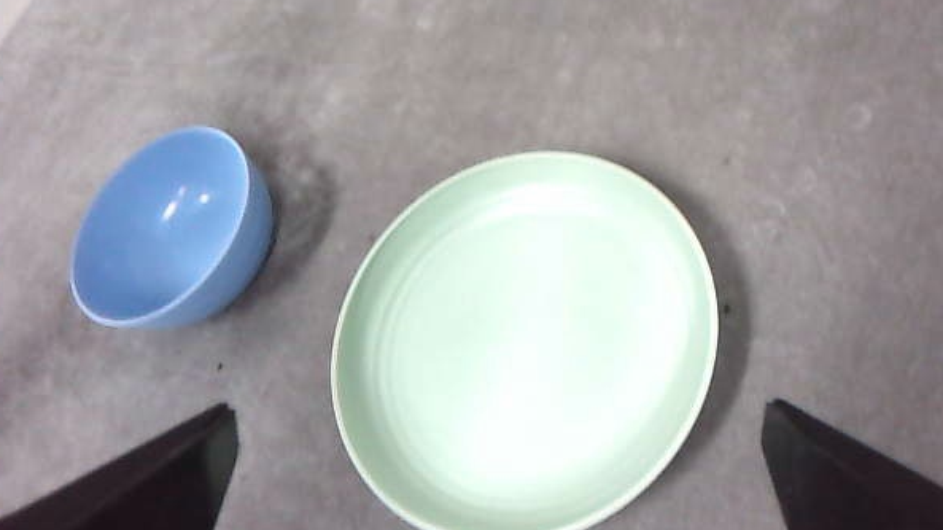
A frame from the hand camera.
Prompt: To put the bowl near (169,228) dead centre, is aiming the camera a bit more to the left the correct fix?
Response: yes

Prompt: Which half, bottom or top, does the bowl near (169,228) occupy after the frame is given a three-quarter turn anticlockwise?
Response: top

